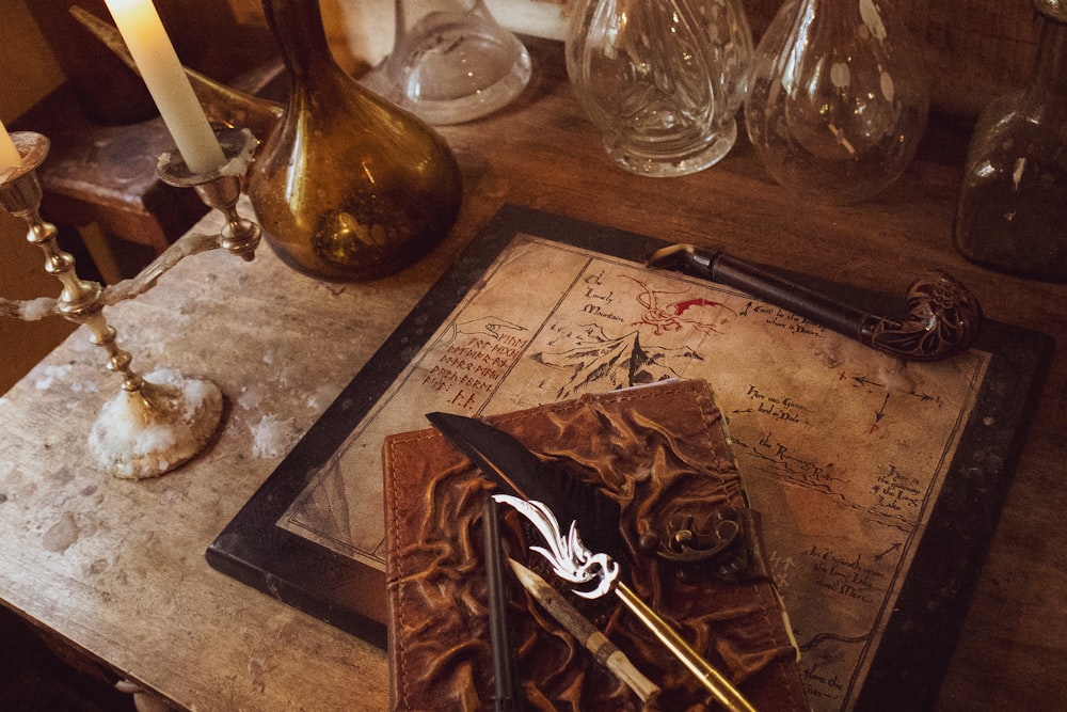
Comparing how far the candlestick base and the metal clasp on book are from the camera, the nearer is the metal clasp on book.
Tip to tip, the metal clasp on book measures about 65 millimeters.
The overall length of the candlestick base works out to 106 millimeters.
